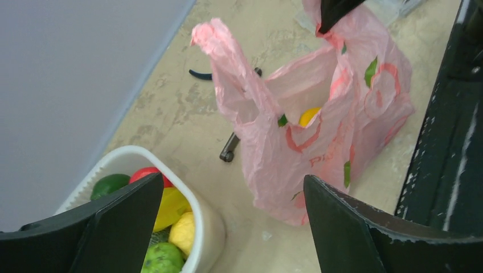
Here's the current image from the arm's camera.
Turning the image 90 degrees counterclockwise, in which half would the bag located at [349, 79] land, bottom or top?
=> top
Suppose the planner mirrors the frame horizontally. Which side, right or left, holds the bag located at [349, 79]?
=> left
